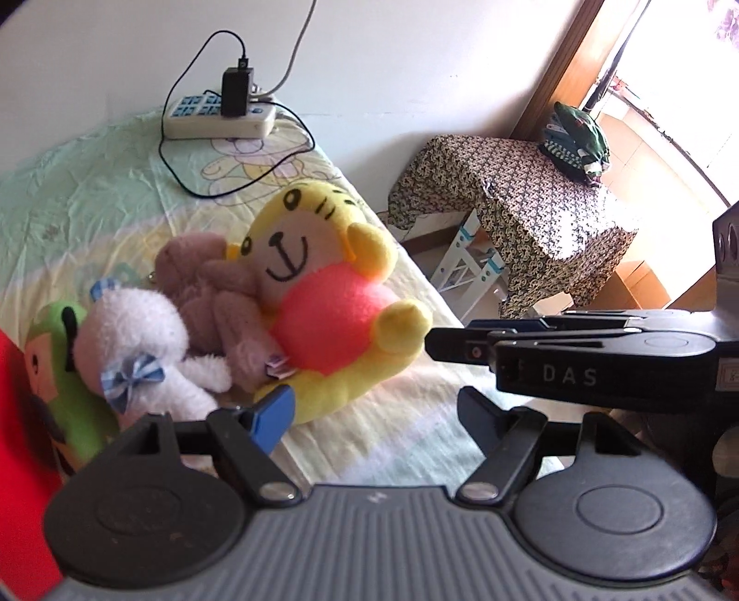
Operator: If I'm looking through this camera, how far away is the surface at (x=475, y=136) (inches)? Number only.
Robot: 36.5
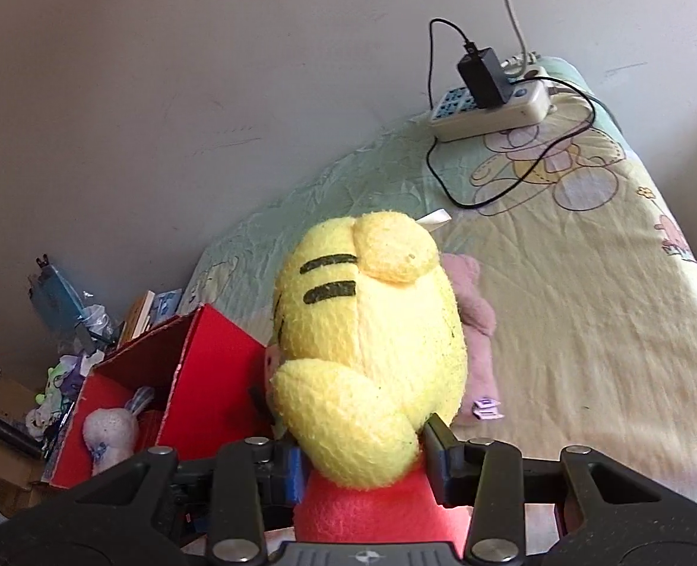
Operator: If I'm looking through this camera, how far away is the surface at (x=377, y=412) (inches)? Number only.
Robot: 4.3
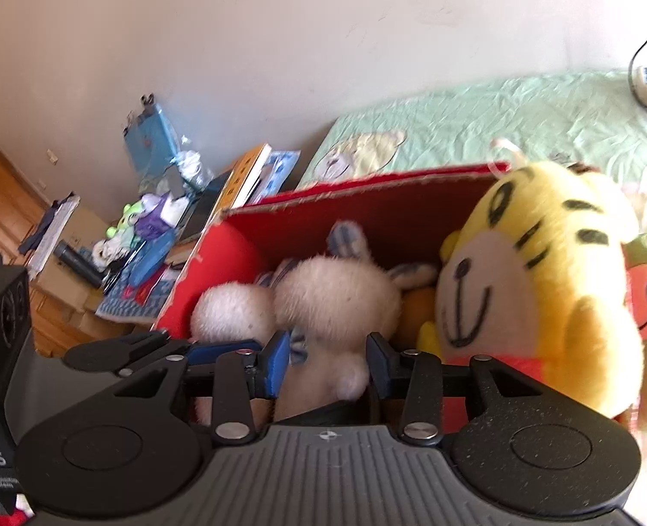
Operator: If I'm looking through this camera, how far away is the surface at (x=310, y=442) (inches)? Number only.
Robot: 2.1
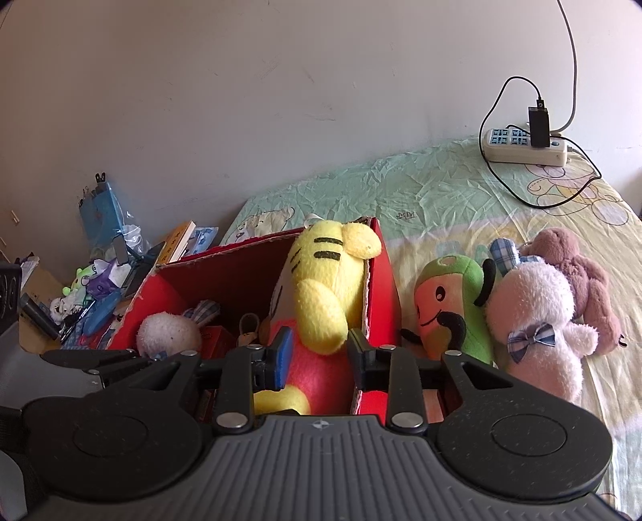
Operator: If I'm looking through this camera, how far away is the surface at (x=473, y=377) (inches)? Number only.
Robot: 3.1
